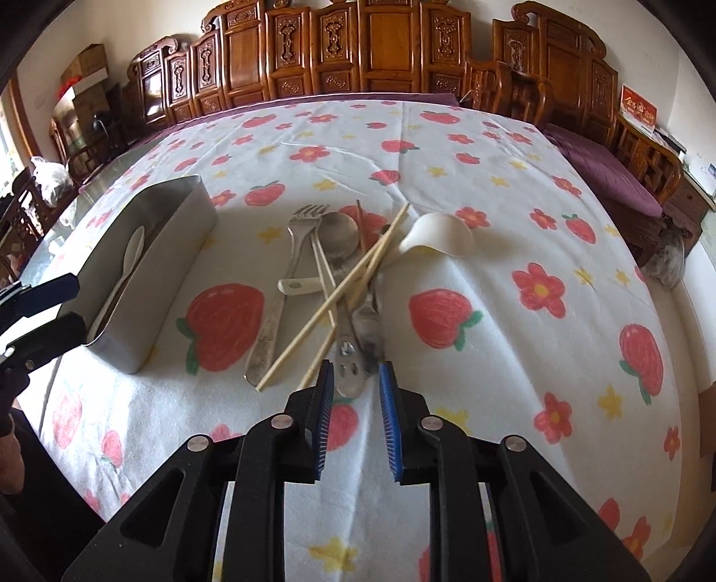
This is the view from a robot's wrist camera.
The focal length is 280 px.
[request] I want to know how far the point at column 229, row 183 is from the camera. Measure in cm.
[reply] About 32.0 centimeters from the camera.
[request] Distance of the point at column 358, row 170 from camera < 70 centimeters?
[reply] Yep.
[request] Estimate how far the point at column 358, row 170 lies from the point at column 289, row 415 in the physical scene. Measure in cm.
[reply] About 30.0 centimeters, straight-line.
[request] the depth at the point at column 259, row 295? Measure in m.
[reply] It's about 0.209 meters away.
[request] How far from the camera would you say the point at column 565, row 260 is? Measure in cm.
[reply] 21.4 centimeters, roughly.
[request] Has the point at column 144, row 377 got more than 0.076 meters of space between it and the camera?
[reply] Yep.
